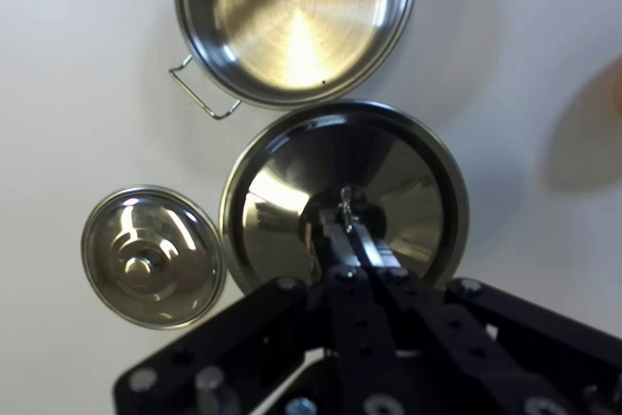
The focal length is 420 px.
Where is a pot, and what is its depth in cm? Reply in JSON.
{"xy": [296, 51], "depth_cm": 21.0}
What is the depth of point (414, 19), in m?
0.199
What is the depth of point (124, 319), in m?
0.278
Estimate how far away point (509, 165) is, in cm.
20.8
